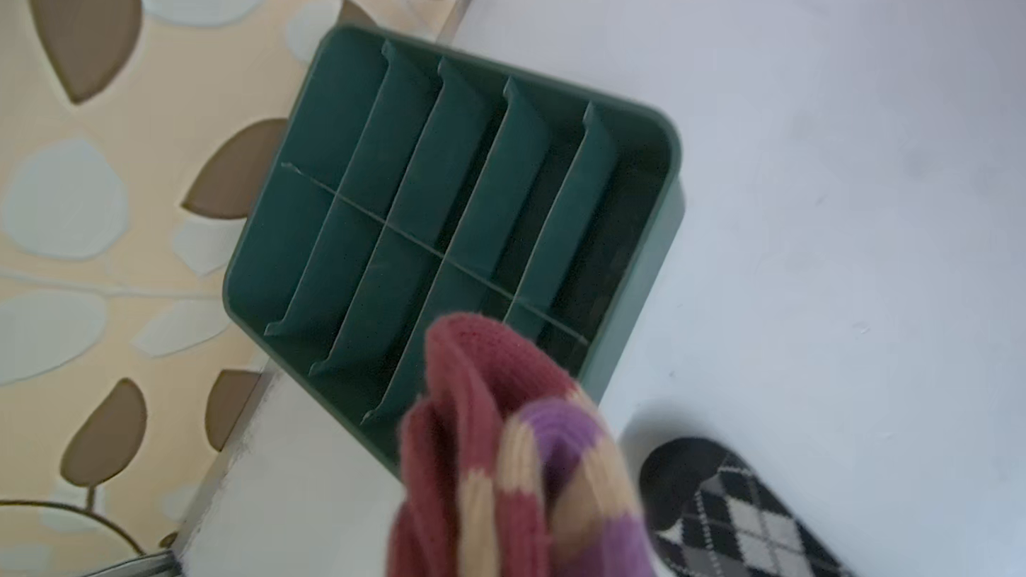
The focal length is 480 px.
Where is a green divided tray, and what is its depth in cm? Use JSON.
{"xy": [448, 196], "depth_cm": 35.7}
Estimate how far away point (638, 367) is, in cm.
31.0
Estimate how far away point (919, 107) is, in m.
0.263
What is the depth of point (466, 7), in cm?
44.0
